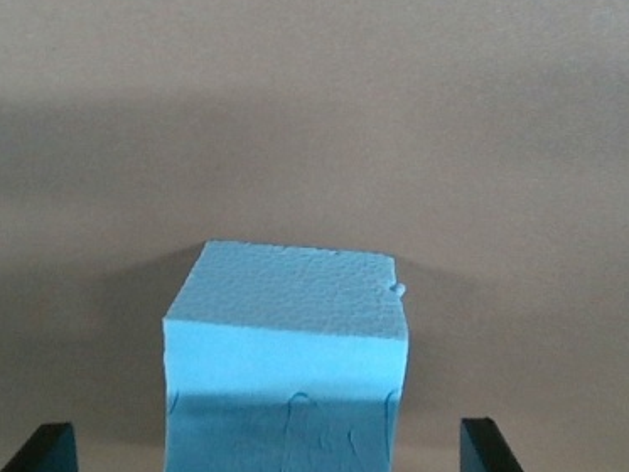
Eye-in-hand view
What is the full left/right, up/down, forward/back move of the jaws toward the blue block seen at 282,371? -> 4 millimetres to the right, 21 millimetres up and 13 millimetres back.
